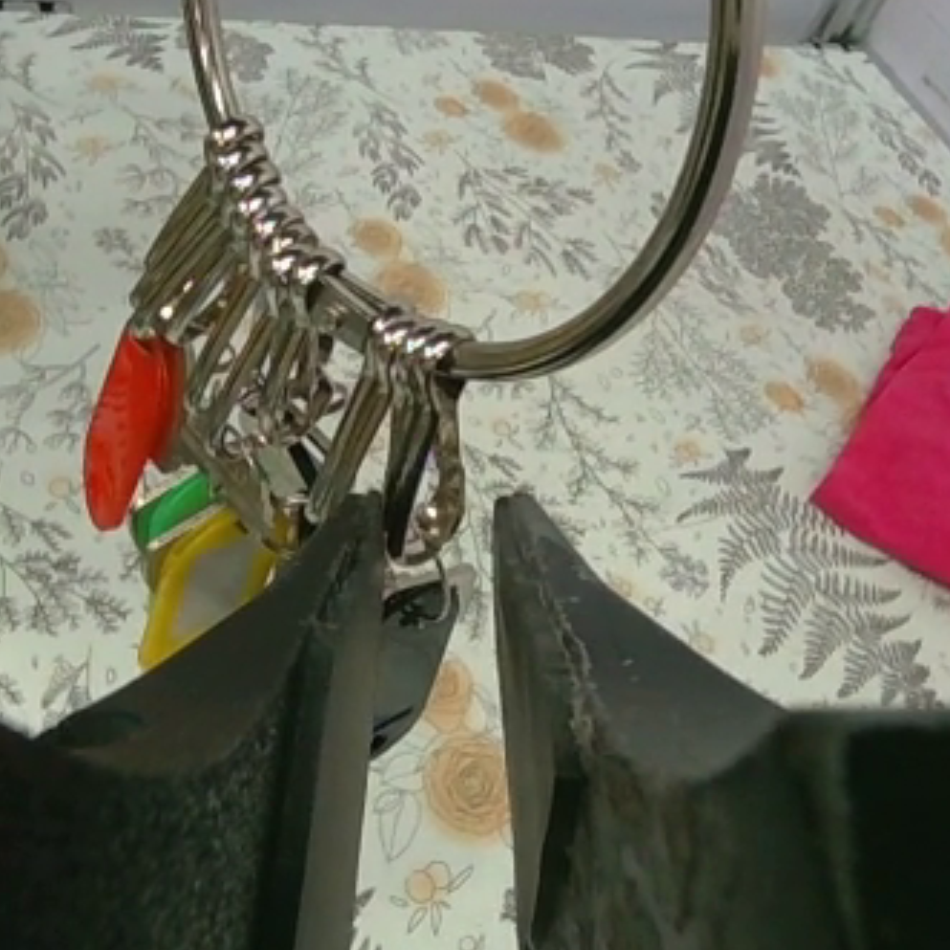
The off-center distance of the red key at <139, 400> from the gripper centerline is 5.0 centimeters to the left.
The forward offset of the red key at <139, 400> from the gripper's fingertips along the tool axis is 3.4 centimeters.
